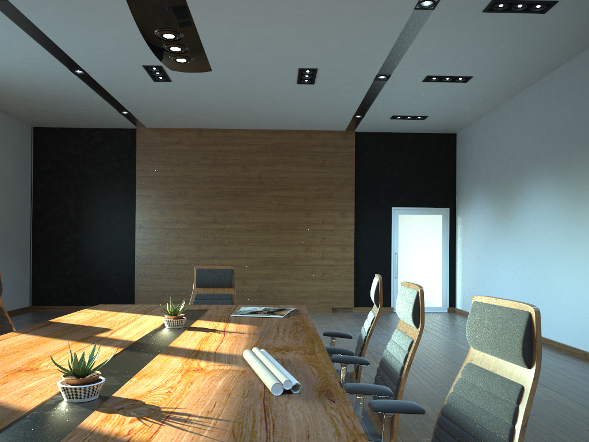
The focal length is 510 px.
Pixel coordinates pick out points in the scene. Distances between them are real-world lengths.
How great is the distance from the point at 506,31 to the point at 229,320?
4556mm

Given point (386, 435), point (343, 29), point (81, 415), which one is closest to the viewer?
point (81, 415)

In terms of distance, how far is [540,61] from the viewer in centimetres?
654

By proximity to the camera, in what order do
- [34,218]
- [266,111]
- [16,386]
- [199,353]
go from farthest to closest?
[34,218]
[266,111]
[199,353]
[16,386]

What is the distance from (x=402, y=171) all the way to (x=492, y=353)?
9055 mm

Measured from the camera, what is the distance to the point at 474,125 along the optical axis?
9.63m

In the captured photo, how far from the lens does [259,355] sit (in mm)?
2138

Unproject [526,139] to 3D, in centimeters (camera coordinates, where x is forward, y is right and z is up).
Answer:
(759, 346, 156)

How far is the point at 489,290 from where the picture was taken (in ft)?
29.1

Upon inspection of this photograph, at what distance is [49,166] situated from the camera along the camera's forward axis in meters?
10.3

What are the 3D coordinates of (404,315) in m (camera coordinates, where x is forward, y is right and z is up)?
(2.60, 0.56, -0.36)

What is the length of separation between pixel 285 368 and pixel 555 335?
19.2ft

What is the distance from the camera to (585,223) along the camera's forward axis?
6.12m

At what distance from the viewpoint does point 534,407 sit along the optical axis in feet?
13.8

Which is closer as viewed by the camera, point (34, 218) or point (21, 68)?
point (21, 68)

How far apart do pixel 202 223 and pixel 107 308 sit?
20.4 ft

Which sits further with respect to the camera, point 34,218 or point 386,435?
point 34,218

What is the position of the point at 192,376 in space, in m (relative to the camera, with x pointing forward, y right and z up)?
(1.97, -0.39, -0.51)

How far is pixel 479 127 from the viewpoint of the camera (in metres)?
9.38

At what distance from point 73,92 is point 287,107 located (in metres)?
3.44

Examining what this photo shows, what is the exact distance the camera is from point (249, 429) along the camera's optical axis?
1399mm

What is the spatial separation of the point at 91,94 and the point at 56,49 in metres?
1.84

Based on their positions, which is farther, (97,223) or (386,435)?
(97,223)
